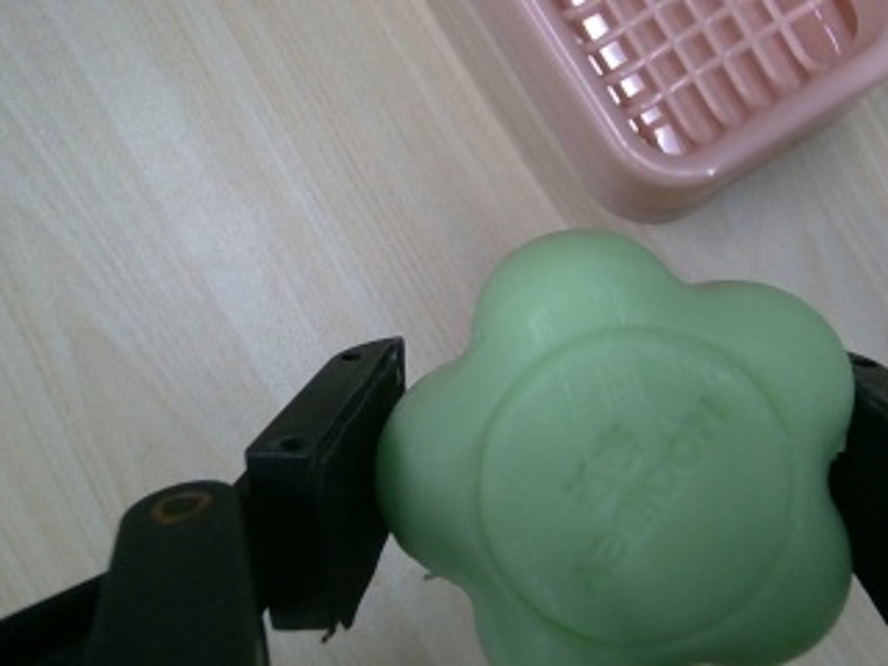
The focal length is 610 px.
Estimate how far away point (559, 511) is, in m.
0.070
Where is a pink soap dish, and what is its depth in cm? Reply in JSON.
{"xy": [678, 87], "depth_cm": 15.3}
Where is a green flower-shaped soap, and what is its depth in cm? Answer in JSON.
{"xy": [606, 456], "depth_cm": 6.9}
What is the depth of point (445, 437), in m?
0.073
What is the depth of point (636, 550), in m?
0.069
